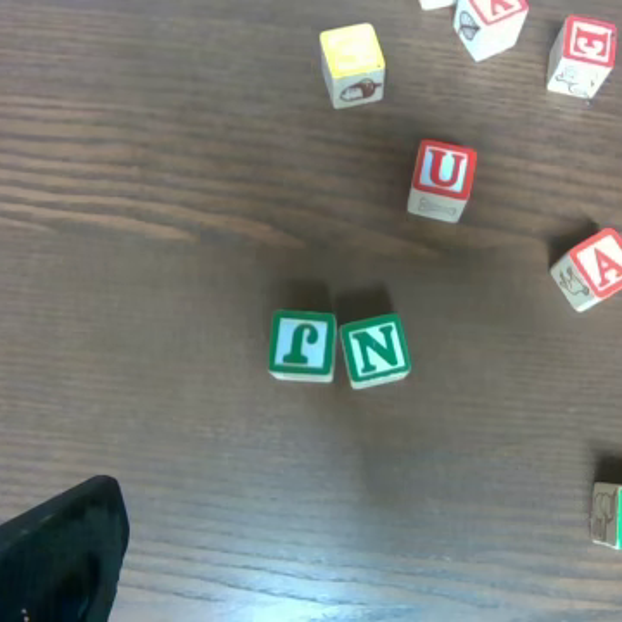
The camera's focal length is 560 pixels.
If the gripper drifted off the red-lettered cube at (595, 270) and ended up over the yellow block at (349, 44), which way did it drift, left or right?
Answer:
left
In the camera's image, would moving the green-lettered cube at (303, 330) straight to the left head it toward the red-lettered cube at (595, 270)?
Answer:
no
Tearing strips off a print of this image starting at its top, which of the red-lettered cube at (595, 270) or the yellow block at (349, 44) is torn away first?
Answer:
the yellow block
If pixels are streamed from the bottom row upward, does the yellow block at (349, 44) arrive after the red-lettered cube at (595, 270)?
Answer:
yes
